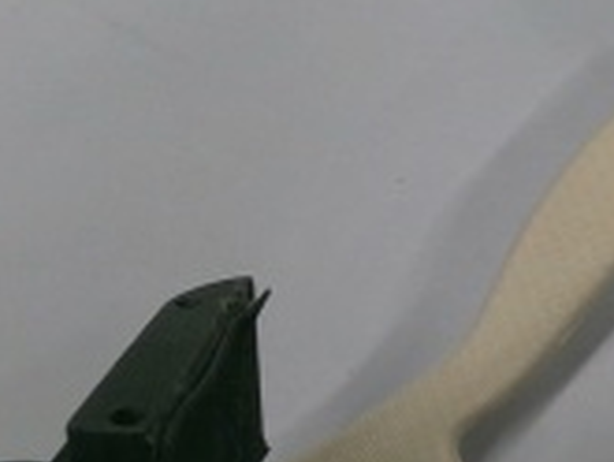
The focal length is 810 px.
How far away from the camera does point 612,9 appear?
165 mm

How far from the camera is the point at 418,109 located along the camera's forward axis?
0.16m

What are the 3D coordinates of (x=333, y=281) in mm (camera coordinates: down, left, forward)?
(9, -5, 147)

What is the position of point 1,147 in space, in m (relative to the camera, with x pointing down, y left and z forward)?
(-0.016, 0.061, 0.172)

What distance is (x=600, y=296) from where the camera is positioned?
138 mm

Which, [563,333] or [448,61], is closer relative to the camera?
[563,333]

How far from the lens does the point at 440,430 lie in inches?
5.06

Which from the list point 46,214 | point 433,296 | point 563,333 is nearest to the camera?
point 563,333

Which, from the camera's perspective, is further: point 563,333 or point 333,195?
point 333,195

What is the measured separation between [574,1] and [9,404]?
0.443 ft

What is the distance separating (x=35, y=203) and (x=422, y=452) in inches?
3.53

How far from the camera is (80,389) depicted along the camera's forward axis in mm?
146

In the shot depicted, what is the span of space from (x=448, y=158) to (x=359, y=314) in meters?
0.04

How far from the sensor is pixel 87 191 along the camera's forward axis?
0.538 ft

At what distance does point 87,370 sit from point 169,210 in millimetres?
34

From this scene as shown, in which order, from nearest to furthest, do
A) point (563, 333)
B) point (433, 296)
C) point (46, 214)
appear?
point (563, 333) < point (433, 296) < point (46, 214)

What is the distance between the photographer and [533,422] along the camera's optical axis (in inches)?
5.13

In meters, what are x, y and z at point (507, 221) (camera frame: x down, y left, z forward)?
(-0.002, -0.037, 0.146)

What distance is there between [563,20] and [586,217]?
0.07 meters

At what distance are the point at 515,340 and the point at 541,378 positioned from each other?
0.055ft

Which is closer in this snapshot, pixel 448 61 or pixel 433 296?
pixel 433 296

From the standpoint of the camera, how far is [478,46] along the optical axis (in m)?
0.17

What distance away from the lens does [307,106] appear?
6.50 inches
